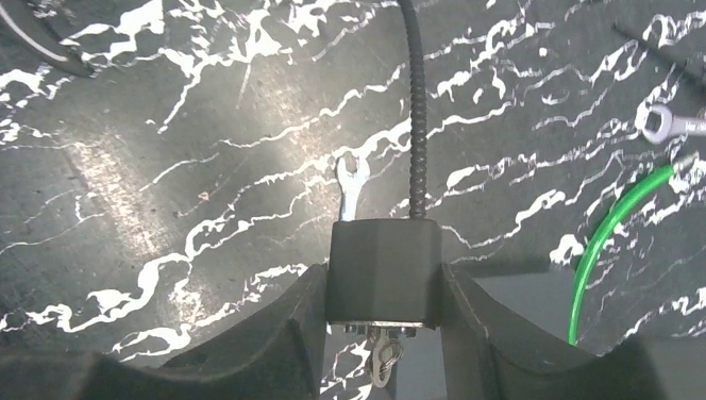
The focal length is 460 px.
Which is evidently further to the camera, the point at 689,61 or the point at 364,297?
the point at 689,61

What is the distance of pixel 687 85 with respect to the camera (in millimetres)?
405

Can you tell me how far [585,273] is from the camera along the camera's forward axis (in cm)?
40.1

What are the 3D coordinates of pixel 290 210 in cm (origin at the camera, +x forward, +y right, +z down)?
(33.4, -4.4, 0.7)

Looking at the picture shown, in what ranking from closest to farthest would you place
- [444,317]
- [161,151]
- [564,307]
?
[444,317], [161,151], [564,307]

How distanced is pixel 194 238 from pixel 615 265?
0.37m

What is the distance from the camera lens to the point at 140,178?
0.31m

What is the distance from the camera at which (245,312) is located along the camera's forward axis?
0.34 metres

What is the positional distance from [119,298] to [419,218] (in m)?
0.26

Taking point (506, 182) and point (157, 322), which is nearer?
point (157, 322)

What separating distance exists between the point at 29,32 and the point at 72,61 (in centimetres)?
2.3

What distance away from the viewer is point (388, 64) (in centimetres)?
33.3

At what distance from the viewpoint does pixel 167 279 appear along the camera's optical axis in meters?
0.32

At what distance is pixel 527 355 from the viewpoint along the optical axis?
2.80 inches

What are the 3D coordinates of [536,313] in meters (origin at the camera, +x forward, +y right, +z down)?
(0.374, 0.155, 0.096)

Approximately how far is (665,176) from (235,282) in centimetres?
38.6

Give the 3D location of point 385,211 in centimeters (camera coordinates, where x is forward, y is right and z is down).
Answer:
(35.1, 2.5, 0.9)

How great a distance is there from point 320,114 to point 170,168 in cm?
10.5

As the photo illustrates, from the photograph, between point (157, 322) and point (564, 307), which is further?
point (564, 307)

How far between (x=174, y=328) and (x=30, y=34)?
0.647ft

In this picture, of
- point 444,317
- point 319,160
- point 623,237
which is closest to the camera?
point 444,317

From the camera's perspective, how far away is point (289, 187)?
0.33m

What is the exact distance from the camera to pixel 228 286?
33.2cm
